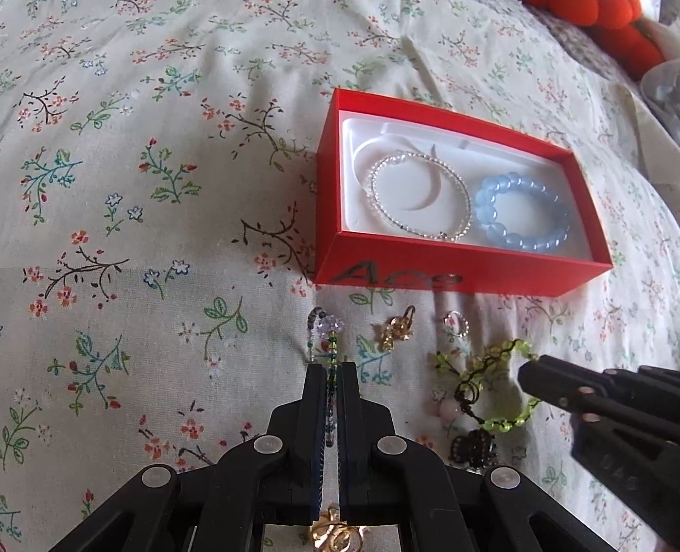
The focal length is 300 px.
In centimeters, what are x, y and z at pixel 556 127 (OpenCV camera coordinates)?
(26.9, -18.4, 35.2)

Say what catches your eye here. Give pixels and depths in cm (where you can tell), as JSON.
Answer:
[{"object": "thin seed-bead bracelet", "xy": [330, 333]}, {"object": "small ring", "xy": [455, 322]}, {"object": "open red box", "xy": [457, 279], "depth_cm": 19.2}, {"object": "clear bead bracelet", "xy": [374, 191]}, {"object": "blue bead bracelet", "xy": [486, 201]}]

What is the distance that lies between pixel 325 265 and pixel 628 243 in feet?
1.116

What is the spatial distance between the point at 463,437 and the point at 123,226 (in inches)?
8.78

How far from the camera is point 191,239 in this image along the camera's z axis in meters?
0.177

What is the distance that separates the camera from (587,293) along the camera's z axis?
235 millimetres

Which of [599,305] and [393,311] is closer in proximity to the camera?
[393,311]

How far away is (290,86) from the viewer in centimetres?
24.0

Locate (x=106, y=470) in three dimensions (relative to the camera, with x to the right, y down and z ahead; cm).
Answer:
(-10.8, 9.0, 12.0)

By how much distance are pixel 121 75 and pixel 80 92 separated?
36 mm

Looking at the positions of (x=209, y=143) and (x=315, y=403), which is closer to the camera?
(x=315, y=403)

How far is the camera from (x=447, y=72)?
0.327 metres

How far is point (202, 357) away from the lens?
0.519 feet

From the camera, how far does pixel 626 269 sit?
0.271m

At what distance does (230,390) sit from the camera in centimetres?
15.6

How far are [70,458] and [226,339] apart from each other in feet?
0.343

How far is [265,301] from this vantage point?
0.178 metres

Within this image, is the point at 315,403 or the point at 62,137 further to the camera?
the point at 62,137
